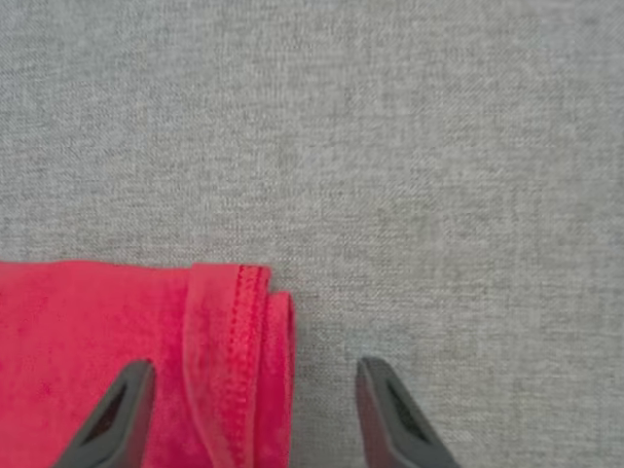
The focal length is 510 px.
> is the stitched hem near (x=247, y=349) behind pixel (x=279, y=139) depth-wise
nope
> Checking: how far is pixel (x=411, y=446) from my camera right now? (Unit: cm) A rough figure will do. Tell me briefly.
Looking through the camera, pixel (x=411, y=446) is about 8 centimetres away.
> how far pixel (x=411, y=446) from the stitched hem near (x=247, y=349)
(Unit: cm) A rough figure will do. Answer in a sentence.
In the real scene, pixel (x=411, y=446) and the stitched hem near (x=247, y=349) are separated by 5 centimetres, point to point.
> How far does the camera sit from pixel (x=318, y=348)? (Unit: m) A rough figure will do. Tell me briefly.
The range from the camera to pixel (x=318, y=348) is 0.13 metres.
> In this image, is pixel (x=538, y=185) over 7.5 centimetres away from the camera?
yep
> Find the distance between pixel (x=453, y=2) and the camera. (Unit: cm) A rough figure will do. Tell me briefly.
Pixel (x=453, y=2) sits 14 centimetres from the camera.
